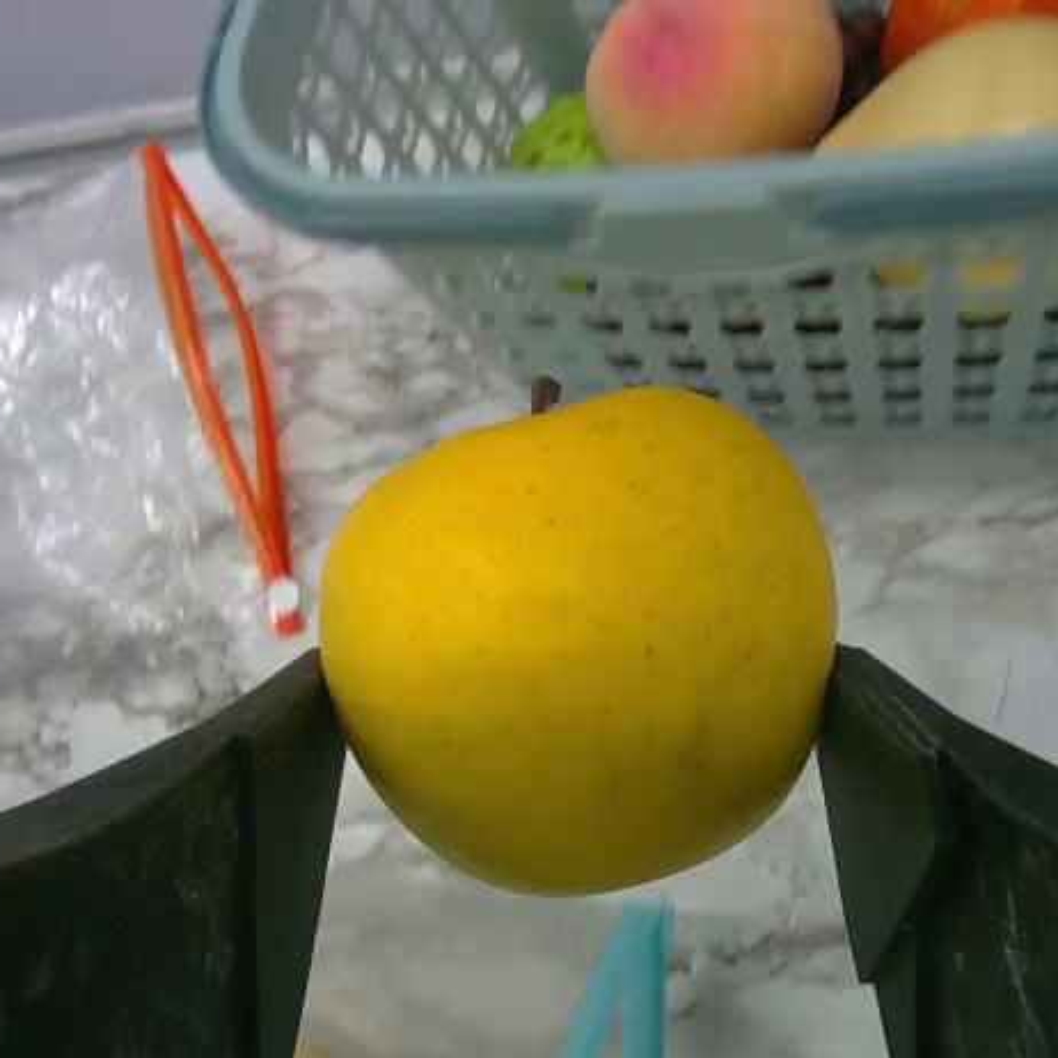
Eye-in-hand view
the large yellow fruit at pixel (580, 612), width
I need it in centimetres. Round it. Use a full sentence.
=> In reality, the large yellow fruit at pixel (580, 612) is 7 centimetres wide.
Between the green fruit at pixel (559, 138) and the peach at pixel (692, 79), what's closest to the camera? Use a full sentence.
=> From the camera's viewpoint, the closer of the green fruit at pixel (559, 138) and the peach at pixel (692, 79) is the peach.
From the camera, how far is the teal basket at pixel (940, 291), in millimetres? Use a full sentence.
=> Relative to the camera, the teal basket at pixel (940, 291) sits at a depth of 231 millimetres.
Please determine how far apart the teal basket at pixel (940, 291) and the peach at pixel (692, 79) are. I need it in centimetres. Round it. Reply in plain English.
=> Straight-line distance, the teal basket at pixel (940, 291) to the peach at pixel (692, 79): 10 centimetres.
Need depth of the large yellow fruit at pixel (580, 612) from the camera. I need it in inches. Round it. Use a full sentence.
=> The estimated depth of the large yellow fruit at pixel (580, 612) from the camera is 4 inches.
